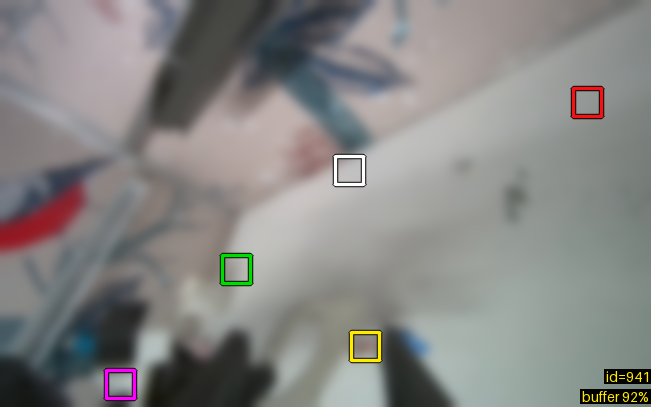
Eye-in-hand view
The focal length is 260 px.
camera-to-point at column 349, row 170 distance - 61.7 centimetres
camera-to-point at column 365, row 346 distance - 38.1 centimetres
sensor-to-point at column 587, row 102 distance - 33.3 centimetres
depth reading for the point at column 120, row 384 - 18.0 centimetres
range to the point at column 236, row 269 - 78.7 centimetres
